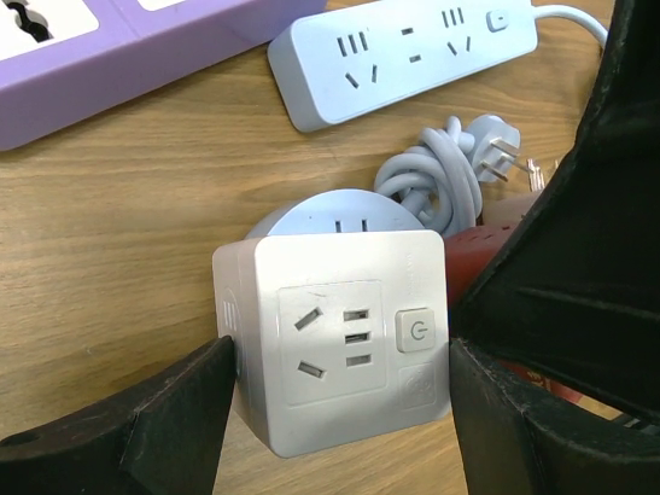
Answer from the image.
Operator: Suppose the purple strip located at (116, 48) and the white strip located at (407, 48) traded spots. Would the purple strip located at (116, 48) then be nearer the camera than the white strip located at (407, 48)?
1: no
2: yes
Robot: 1
Operator: Counting pixel columns from the left edge, does the purple strip located at (116, 48) come after the middle column?
1: no
2: yes
Robot: 1
Operator: Would the test x < width / 2 evaluate to true for the purple strip located at (116, 48)?
1: yes
2: no
Robot: 1
Operator: Of the purple strip located at (116, 48) and the white strip located at (407, 48), is the white strip located at (407, 48) the one that isn't nearer the camera?
1: no
2: yes
Robot: 2
